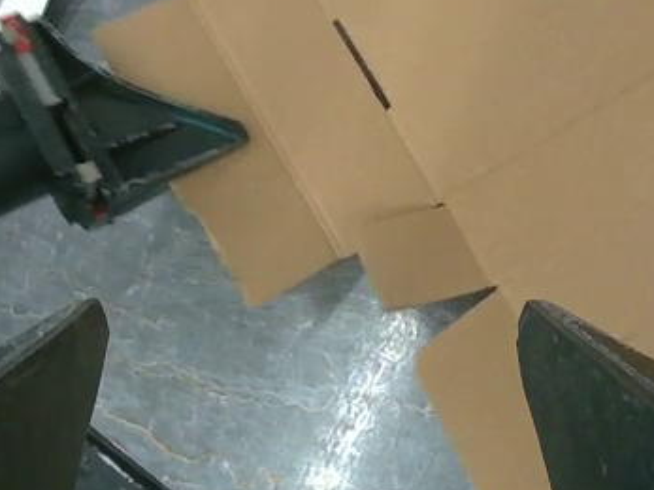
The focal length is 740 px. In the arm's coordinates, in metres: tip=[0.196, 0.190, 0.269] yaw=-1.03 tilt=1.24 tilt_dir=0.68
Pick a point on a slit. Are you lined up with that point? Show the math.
Slit: at (342, 31)
Going straight down, the gripper lands at: (498, 410)
Offset right in the picture ≈ -0.065 m
Offset up in the picture ≈ 0.209 m
Picture right, in the arm's axes = (cos(yaw), sin(yaw)) = (cos(-1.03), sin(-1.03)) = (0.515, -0.857)
Picture up, in the arm's axes = (-sin(yaw), cos(yaw)) = (0.857, 0.515)
Move = offset right * picture right + offset up * picture up = -0.065 * (0.515, -0.857) + 0.209 * (0.857, 0.515) = (0.146, 0.163) m
New position = tip + move = (0.196, 0.190) + (0.146, 0.163) = (0.342, 0.353) m
Length of the move = sqrt(0.146^2 + 0.163^2) = 0.219 m
Lined up (within 0.02 m)? 0.219 >= 0.02, so no
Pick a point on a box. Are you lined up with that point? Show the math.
Box: at (555, 31)
Going straight down, the gripper lands at: (498, 410)
Offset right in the picture ≈ 0.049 m
Offset up in the picture ≈ 0.192 m
Picture right, in the arm's axes = (cos(yaw), sin(yaw)) = (cos(-1.03), sin(-1.03)) = (0.515, -0.857)
Picture up, in the arm's axes = (-sin(yaw), cos(yaw)) = (0.857, 0.515)
Move = offset right * picture right + offset up * picture up = 0.049 * (0.515, -0.857) + 0.192 * (0.857, 0.515) = (0.190, 0.057) m
New position = tip + move = (0.196, 0.190) + (0.190, 0.057) = (0.386, 0.247) m
Length of the move = sqrt(0.190^2 + 0.057^2) = 0.198 m
Lined up (within 0.02 m)? 0.198 >= 0.02, so no
